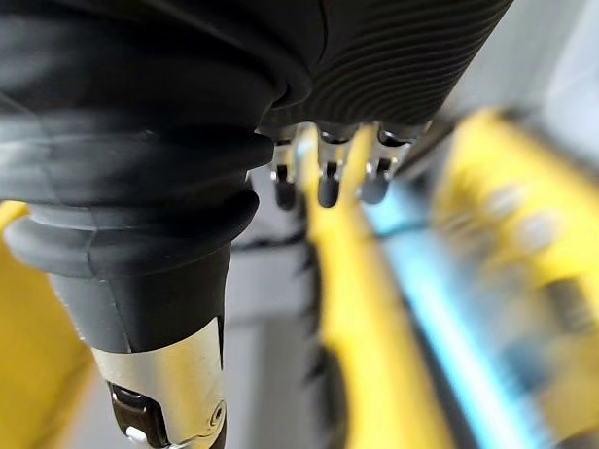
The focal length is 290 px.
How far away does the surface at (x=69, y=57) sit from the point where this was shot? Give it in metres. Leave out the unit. 0.039
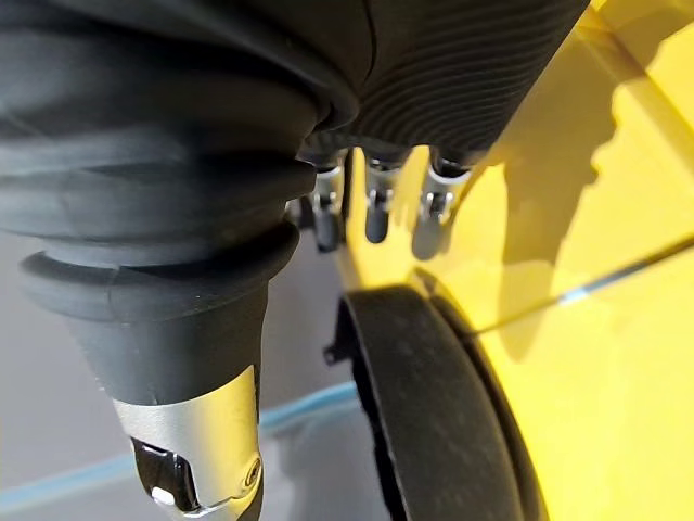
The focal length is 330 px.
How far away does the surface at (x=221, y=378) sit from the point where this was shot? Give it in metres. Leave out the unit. 0.070
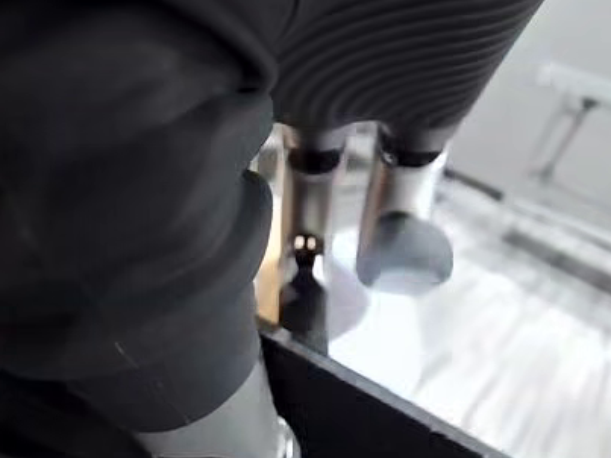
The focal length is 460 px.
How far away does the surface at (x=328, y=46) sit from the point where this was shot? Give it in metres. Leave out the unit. 0.082
